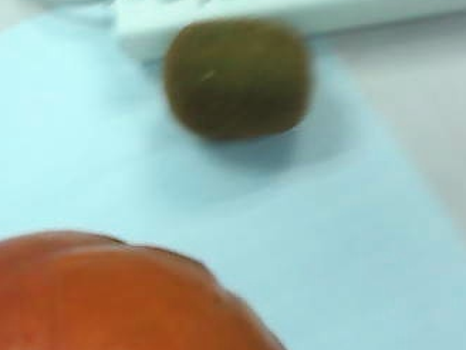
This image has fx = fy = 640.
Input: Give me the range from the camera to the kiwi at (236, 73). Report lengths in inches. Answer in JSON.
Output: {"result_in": 11}
